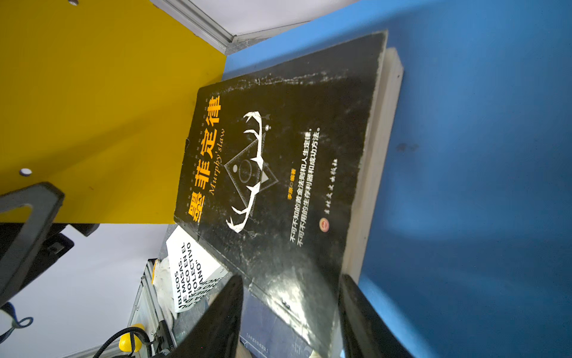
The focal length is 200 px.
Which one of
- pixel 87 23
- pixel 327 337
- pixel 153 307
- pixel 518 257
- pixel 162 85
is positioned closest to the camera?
pixel 518 257

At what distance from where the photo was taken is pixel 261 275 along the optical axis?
0.408ft

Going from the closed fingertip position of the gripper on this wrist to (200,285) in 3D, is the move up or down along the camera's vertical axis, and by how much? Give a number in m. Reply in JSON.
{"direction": "down", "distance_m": 0.153}

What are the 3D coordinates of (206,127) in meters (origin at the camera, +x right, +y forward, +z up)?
(-0.084, 0.205, 0.043)

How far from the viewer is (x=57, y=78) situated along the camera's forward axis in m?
0.158

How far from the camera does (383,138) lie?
0.326ft

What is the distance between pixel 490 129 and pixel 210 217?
18.7cm

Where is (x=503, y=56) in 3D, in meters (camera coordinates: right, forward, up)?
(0.085, 0.079, 0.043)

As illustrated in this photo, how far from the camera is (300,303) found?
0.336 ft

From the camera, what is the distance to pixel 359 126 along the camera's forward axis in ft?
0.301

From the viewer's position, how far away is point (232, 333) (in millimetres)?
82

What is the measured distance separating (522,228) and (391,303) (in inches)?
2.25

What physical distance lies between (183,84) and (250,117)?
12.4cm

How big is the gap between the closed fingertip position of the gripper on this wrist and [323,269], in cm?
1.9

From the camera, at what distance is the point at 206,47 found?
0.238 metres

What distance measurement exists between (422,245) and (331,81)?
85 millimetres

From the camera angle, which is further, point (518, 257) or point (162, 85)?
point (162, 85)

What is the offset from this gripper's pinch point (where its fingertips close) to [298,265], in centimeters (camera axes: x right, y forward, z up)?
(0.6, 1.2, 0.5)

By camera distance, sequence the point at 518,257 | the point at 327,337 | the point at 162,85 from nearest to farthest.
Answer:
the point at 518,257 → the point at 327,337 → the point at 162,85

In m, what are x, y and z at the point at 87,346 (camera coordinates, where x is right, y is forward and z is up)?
(-0.654, 0.651, -0.524)

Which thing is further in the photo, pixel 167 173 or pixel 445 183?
pixel 167 173

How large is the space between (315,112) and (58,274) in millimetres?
817

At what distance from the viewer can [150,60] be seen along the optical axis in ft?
0.652

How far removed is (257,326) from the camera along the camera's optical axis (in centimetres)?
31.7

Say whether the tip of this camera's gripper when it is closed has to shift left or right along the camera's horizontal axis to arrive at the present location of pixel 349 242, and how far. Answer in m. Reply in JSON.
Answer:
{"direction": "right", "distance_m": 0.028}

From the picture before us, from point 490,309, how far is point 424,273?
0.84 inches

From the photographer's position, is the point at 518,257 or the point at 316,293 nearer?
the point at 518,257
